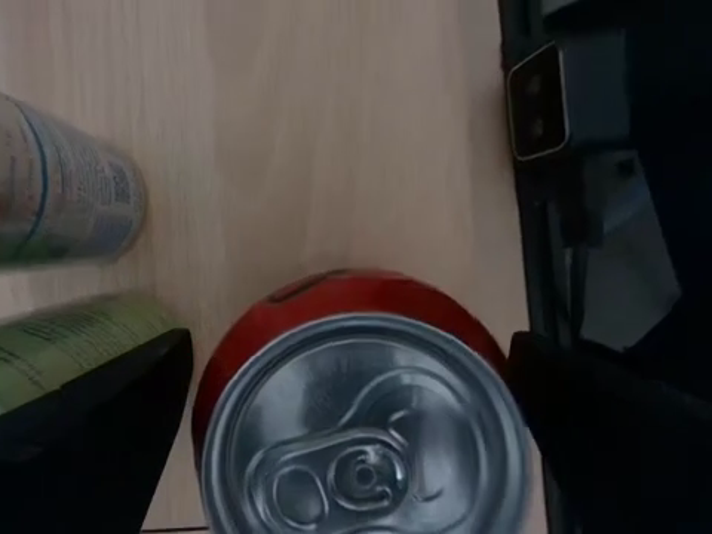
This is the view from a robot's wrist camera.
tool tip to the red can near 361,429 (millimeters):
26
